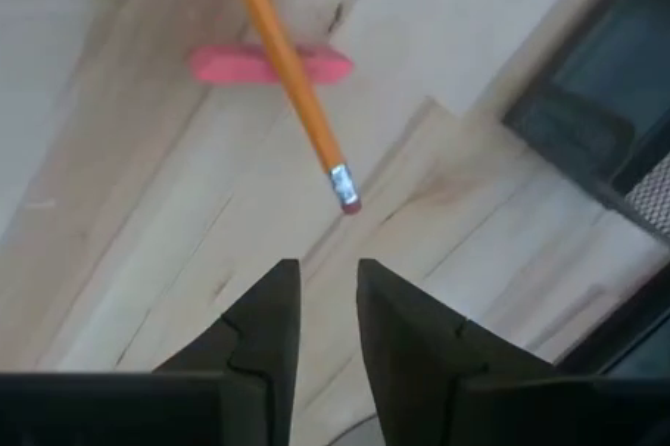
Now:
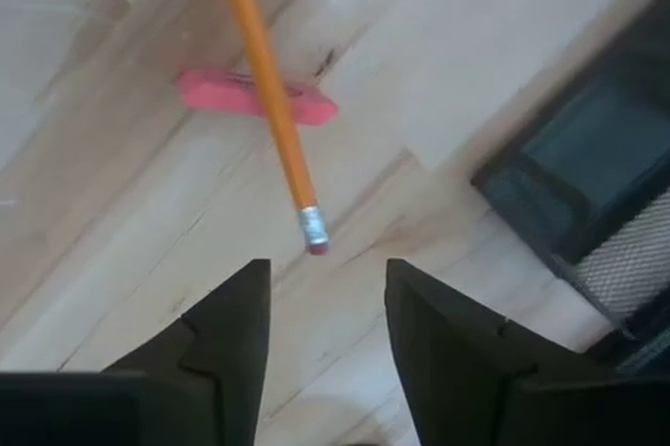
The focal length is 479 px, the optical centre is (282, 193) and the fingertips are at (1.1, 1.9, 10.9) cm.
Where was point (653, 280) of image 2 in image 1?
out of view
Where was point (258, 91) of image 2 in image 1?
[270, 58]
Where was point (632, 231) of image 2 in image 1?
out of view
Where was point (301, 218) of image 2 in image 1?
[332, 180]
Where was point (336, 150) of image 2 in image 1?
[358, 106]
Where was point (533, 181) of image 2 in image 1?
[569, 112]
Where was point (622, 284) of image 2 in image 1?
out of view
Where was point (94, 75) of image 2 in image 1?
[109, 66]
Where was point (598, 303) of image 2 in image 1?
[655, 231]
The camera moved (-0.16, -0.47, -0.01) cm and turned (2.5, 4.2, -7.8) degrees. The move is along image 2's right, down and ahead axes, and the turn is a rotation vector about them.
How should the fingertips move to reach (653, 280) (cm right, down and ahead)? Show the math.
Same point in image 1: out of view, so can't triangulate
Depth by eye ≈ 23.3 cm
Right of the camera ≈ 18.3 cm
Down from the camera ≈ 4.3 cm
Offset = (right, down, depth) - fingertips = (18.3, 4.3, 23.3) - (1.1, 1.9, 10.9) = (17.2, 2.4, 12.4) cm
If I closed now, would that point be between the fingertips? no
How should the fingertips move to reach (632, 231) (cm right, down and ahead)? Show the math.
Same point in image 1: out of view, so can't triangulate
Depth by eye ≈ 25.1 cm
Right of the camera ≈ 18.6 cm
Down from the camera ≈ 2.0 cm
Offset = (right, down, depth) - fingertips = (18.6, 2.0, 25.1) - (1.1, 1.9, 10.9) = (17.5, 0.1, 14.2) cm
If I closed now, would that point be between the fingertips? no
